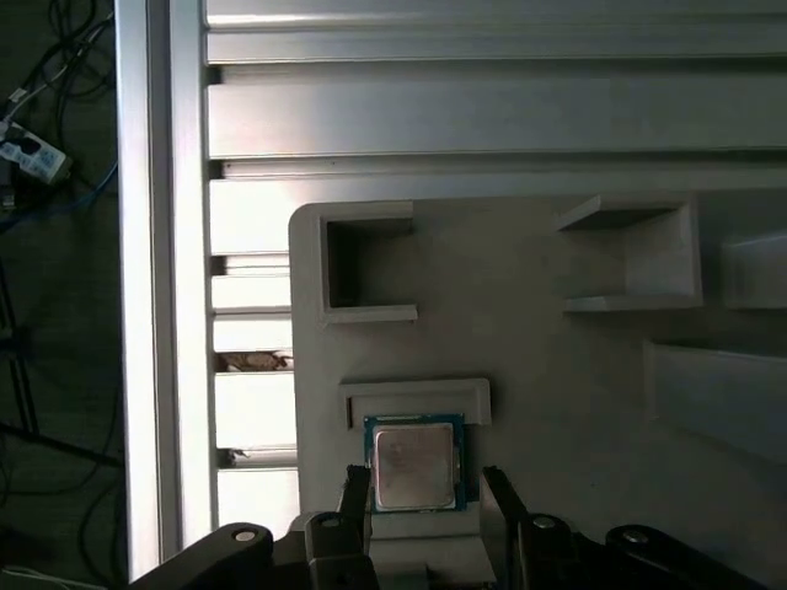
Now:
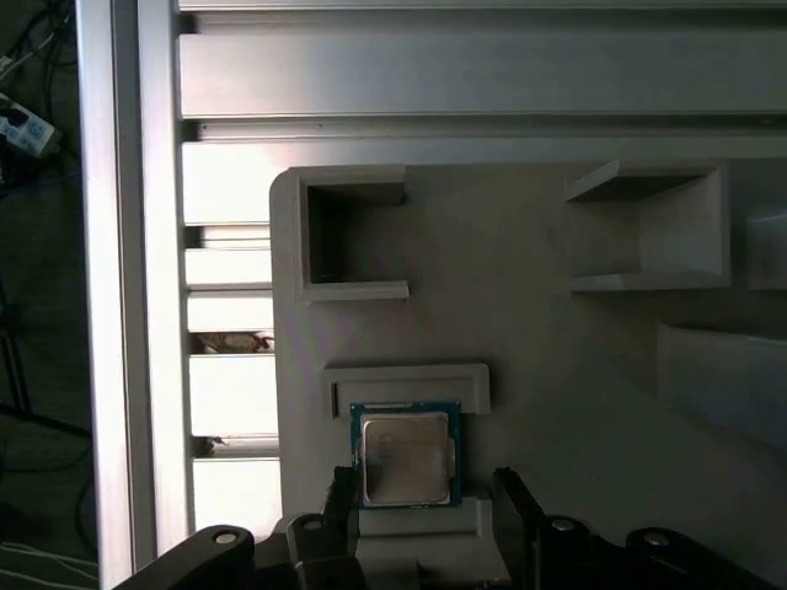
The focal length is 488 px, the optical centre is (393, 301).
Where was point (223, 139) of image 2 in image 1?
[245, 176]
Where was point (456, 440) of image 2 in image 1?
[461, 449]
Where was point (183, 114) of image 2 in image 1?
[211, 155]
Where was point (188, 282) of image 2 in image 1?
[214, 306]
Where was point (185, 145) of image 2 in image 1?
[212, 183]
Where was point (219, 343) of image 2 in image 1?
[241, 362]
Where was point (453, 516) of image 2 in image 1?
[458, 520]
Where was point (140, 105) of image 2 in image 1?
[172, 147]
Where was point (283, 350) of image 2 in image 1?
[302, 368]
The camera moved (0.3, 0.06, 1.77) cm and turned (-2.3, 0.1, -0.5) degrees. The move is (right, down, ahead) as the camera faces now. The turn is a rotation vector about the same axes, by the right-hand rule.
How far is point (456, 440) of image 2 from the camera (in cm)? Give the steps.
Match in image 1: (461, 449)
Lens distortion: small
With the camera's turn undone = (461, 449) rotated by (2.3, -0.1, 0.5) degrees = (458, 428)
Shift in y = 428 - 440 = -12 px
Pixels from centre = 428 - 301 = 127 px
Depth = (focal length · move down - pixels from centre · move ahead) / shift = (488 · 0.06 - 127 · 1.77) / (-12) = (29.28 - 224.79) / (-12) = -195.51 / (-12) = 16.3 cm
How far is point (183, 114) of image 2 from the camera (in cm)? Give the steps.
Match in image 1: (211, 155)
Lens distortion: small
With the camera's turn undone = (211, 155) rotated by (2.3, -0.1, 0.5) degrees = (209, 132)
Shift in x = 209 - 183 = 26 px
Pixels from centre = 209 - 393 = -184 px
Depth = (focal length · move right - pixels from centre · move ahead) / shift = (488 · 0.3 - (-184) · 1.77) / 26 = (146.4 - (-325.68)) / 26 = 472.08 / 26 = 18.2 cm
